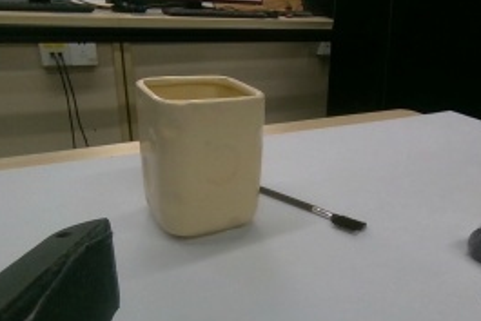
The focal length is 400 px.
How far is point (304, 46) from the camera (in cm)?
178.1
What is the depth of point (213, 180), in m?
0.29
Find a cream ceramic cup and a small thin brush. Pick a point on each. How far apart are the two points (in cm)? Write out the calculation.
Cream ceramic cup: pixel (200, 111), depth ≈ 26.0 cm
Small thin brush: pixel (343, 222), depth ≈ 34.0 cm
Offset across the image ≈ 13.5 cm
Depth offset = 34.0 - 26.0 = 8.0 cm
Distance = √(offset across the image² + depth offset²) = √(13.5² + 8.0²) = 15.7 cm
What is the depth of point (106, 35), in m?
1.02
